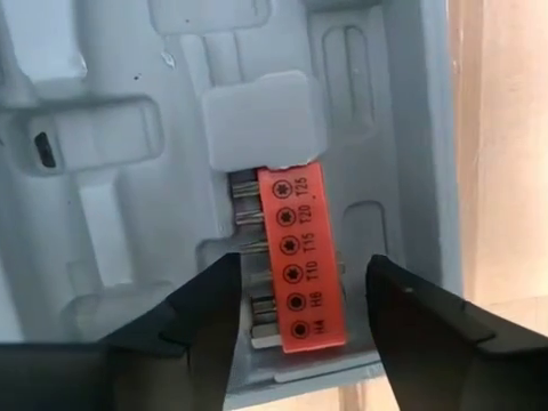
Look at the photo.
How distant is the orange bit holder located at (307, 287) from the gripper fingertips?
1 centimetre

